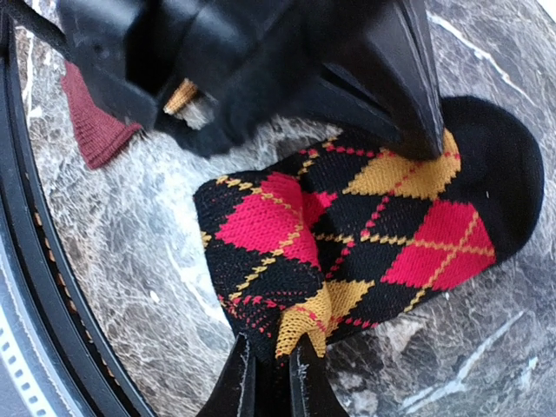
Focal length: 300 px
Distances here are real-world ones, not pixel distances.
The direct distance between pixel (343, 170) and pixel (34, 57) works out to 232 mm.
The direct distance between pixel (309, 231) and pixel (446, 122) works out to 70 mm.
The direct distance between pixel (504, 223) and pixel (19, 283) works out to 263 mm.
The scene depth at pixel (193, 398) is 118 mm.
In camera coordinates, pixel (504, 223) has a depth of 93 mm.
